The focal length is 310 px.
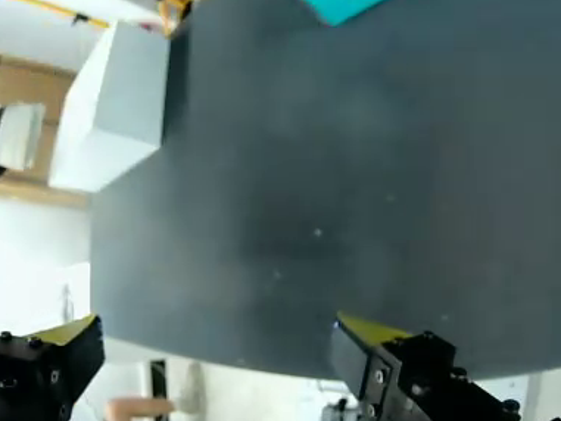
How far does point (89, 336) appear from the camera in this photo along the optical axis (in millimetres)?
88

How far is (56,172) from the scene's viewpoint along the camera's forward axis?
616 mm

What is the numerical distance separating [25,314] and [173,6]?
2.368 metres

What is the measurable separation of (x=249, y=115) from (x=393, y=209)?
23.4 cm

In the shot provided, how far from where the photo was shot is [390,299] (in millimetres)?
252

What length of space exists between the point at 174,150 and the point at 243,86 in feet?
0.590

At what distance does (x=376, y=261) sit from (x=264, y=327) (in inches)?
5.83

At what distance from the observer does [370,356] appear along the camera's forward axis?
0.080m

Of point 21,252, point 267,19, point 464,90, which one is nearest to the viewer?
point 464,90

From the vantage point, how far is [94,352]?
0.091m

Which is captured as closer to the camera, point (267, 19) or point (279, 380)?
point (267, 19)

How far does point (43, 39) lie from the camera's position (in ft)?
4.416

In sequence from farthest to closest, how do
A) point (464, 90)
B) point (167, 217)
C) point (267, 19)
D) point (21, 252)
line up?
point (21, 252), point (167, 217), point (267, 19), point (464, 90)

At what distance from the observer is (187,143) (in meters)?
0.492

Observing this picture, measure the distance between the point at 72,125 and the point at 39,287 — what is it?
108.8 cm

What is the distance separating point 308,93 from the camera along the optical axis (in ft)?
1.130

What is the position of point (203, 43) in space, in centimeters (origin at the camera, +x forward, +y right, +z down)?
(51.6, -13.1, -31.5)

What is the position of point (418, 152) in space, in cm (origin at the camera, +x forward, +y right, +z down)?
(25.6, 12.5, -5.0)

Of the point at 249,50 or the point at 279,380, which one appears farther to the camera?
the point at 279,380

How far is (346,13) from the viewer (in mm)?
309

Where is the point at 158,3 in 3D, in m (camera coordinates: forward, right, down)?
(1.872, -0.847, -1.595)

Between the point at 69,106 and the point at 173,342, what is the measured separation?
2.230 feet

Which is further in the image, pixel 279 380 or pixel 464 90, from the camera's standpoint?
pixel 279 380
